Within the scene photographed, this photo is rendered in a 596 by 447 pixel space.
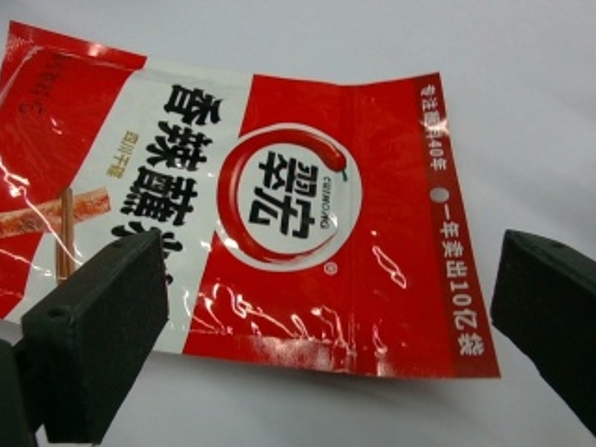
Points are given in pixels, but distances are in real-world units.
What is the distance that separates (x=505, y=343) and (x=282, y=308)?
90 millimetres

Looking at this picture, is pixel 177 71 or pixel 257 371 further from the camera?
pixel 177 71

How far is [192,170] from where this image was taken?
179mm

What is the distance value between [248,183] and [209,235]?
31 mm

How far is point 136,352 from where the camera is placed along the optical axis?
0.263ft

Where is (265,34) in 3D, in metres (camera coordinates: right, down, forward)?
(-0.020, -0.116, 0.248)

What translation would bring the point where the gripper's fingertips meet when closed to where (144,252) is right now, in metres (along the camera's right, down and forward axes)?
(-0.040, 0.000, -0.028)

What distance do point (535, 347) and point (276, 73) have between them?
0.634 ft

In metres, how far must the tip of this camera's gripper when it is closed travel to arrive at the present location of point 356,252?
0.051

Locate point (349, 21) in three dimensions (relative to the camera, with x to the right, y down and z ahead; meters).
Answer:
(0.034, -0.133, 0.265)

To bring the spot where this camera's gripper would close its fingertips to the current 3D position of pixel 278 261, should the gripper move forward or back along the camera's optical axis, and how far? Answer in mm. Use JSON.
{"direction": "forward", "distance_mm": 45}

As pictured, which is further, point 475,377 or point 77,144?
point 77,144

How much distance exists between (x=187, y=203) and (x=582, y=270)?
0.138m

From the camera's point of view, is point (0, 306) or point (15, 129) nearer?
point (0, 306)

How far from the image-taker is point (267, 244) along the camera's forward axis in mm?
162

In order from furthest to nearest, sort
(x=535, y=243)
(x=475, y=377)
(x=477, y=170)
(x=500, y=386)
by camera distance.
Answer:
(x=477, y=170)
(x=500, y=386)
(x=475, y=377)
(x=535, y=243)

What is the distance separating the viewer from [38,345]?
0.061m

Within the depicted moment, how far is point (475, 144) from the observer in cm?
21.6

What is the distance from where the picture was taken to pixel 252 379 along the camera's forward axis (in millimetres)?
142

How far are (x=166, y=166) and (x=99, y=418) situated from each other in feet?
0.418

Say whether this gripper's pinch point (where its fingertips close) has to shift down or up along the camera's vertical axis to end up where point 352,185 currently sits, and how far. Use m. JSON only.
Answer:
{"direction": "up", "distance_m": 0.024}

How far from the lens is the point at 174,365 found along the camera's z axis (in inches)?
5.54

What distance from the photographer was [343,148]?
196mm

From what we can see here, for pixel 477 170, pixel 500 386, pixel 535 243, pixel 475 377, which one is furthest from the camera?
pixel 477 170

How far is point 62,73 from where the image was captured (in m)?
0.185

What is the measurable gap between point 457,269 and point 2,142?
7.10 inches

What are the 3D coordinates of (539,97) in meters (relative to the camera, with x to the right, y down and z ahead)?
(0.145, -0.076, 0.243)
